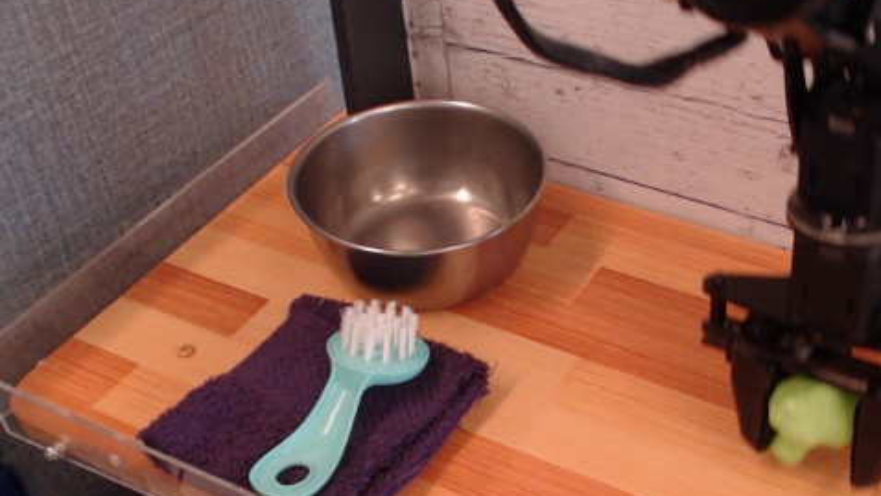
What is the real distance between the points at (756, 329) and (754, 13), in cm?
16.3
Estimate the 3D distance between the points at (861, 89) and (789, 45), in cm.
5.3
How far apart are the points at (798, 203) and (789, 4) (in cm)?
11.4
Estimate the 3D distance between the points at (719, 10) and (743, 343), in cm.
16.3
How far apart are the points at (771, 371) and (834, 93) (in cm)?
11.0
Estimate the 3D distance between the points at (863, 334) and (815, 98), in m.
0.081
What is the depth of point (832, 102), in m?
0.351
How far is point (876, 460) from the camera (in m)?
0.407
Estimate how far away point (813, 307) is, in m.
0.386
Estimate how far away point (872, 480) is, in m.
0.415
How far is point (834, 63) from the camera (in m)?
0.319
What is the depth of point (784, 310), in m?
0.401
